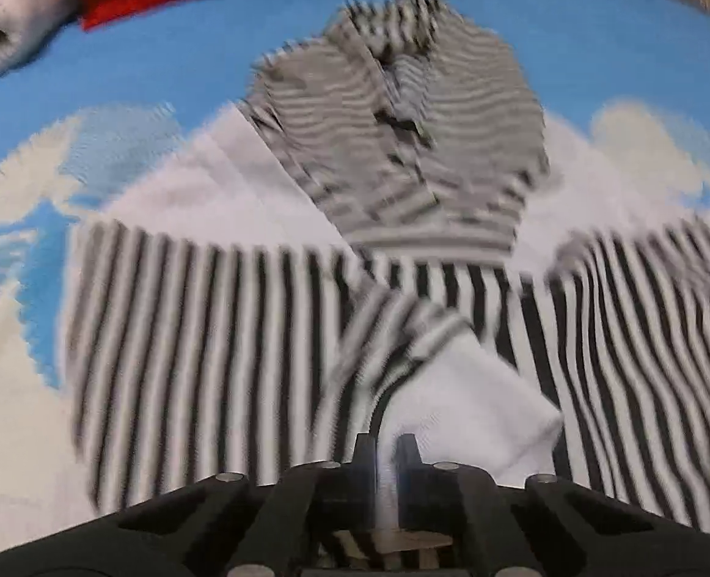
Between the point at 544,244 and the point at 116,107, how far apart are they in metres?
0.401

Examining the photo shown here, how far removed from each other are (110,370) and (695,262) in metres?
0.402

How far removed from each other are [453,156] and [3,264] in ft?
1.160

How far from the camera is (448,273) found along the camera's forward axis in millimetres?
268

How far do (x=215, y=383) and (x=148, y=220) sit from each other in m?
0.136

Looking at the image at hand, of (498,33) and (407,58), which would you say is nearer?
(407,58)

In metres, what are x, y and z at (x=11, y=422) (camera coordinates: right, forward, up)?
(-0.214, 0.214, -0.074)

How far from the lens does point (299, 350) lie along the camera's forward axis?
0.240m

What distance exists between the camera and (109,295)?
0.237 metres

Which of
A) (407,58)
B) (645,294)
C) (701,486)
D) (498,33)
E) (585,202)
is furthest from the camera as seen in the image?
(498,33)

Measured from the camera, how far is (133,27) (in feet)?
1.629

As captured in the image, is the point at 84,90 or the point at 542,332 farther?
the point at 84,90

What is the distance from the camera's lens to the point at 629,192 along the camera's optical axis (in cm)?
31.8

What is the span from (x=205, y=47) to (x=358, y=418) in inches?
17.03

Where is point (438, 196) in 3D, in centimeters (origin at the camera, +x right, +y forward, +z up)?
(5.5, 29.9, 6.2)

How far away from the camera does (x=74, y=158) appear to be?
342mm

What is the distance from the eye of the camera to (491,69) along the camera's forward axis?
1.260 feet

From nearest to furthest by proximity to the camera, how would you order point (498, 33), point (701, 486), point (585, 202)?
point (701, 486)
point (585, 202)
point (498, 33)

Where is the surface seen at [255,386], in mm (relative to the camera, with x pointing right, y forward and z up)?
(-52, 228, -49)

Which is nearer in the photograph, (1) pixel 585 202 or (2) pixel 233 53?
(1) pixel 585 202

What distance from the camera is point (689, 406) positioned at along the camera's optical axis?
0.713 feet

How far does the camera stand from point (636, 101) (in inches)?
15.98

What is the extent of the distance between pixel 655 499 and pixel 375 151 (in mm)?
288
